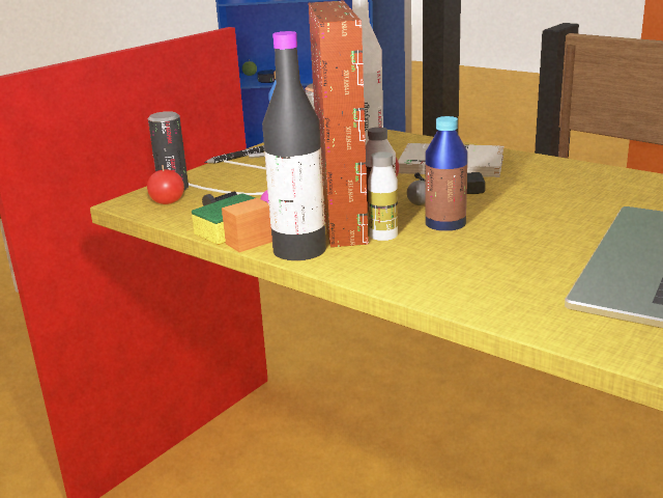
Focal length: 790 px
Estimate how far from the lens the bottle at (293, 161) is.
That's 103.1 cm.

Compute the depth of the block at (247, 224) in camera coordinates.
Maybe 111.7 cm.

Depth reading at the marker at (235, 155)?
About 152.2 cm from the camera.

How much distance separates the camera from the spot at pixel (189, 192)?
Roughly 136.6 cm.

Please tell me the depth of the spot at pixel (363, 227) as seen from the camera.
It's roughly 111.7 cm from the lens.

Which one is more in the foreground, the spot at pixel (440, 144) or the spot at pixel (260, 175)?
The spot at pixel (440, 144) is closer to the camera.

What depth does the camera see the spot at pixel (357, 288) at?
Depth: 100.4 cm.

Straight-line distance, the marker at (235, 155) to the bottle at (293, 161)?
About 51.4 cm apart.

